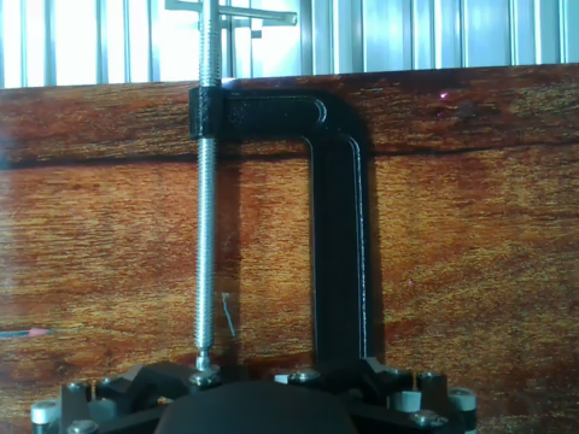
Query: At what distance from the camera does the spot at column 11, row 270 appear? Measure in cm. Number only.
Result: 40.9
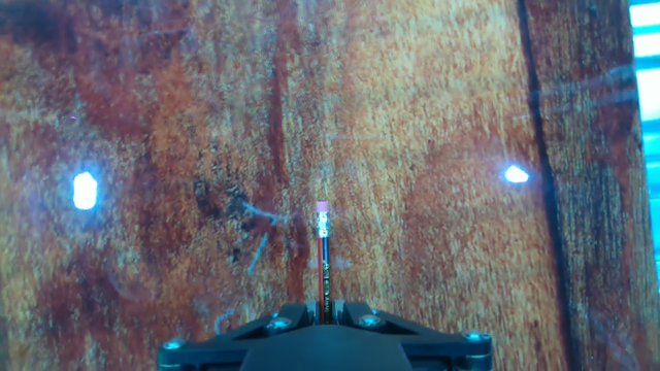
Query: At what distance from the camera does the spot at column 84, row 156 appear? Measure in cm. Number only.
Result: 28.8
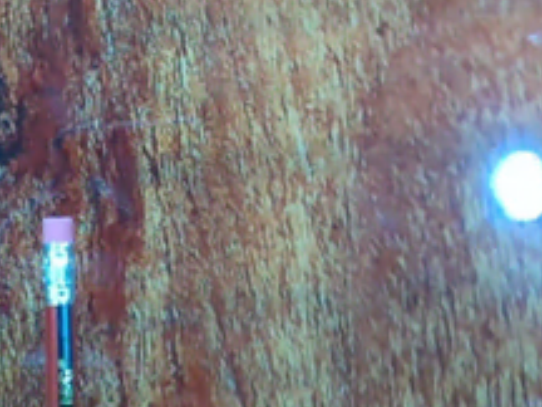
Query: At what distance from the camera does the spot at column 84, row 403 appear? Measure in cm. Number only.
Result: 30.9
